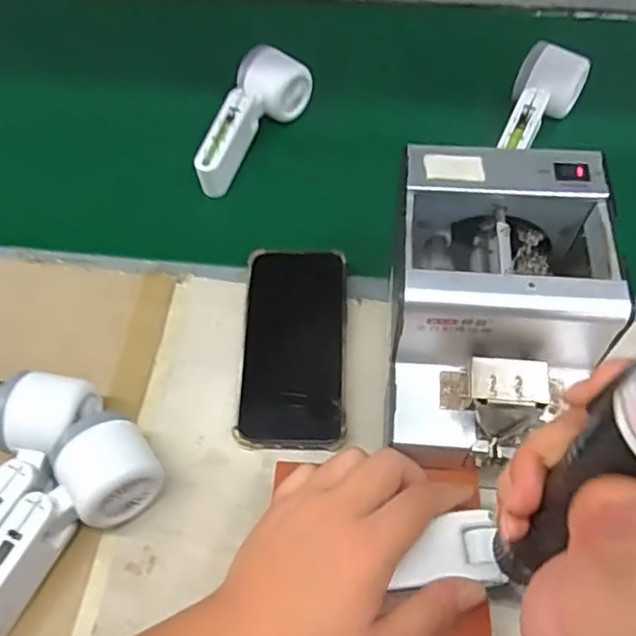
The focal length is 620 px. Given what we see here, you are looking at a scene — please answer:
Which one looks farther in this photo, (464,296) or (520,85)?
(520,85)

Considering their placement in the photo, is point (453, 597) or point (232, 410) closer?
point (453, 597)

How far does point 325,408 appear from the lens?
451 mm

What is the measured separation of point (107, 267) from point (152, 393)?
0.132 m

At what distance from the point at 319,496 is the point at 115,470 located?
0.133 meters

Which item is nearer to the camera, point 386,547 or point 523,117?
point 386,547

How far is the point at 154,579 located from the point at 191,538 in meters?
0.033

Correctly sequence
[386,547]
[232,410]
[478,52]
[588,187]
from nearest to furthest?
[386,547]
[588,187]
[232,410]
[478,52]

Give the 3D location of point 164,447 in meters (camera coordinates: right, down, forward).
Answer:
(-0.112, 0.094, 0.454)

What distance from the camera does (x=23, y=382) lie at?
41.7 centimetres

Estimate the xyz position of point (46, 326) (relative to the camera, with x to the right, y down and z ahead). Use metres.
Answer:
(-0.223, 0.007, 0.512)

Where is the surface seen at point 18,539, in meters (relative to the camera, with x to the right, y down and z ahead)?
(-0.183, 0.135, 0.380)

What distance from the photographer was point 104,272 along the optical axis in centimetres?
53.5

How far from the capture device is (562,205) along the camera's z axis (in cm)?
39.0

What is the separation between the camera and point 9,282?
0.530 meters

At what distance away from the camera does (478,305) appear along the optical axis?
33.9 centimetres

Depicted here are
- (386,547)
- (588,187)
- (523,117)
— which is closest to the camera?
(386,547)

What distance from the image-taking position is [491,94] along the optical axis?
834 mm

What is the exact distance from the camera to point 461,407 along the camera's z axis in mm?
373

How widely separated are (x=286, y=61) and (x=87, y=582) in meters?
0.495

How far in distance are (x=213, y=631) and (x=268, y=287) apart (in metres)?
0.262

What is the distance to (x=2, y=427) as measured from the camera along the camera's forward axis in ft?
1.348

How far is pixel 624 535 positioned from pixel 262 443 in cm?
29.4
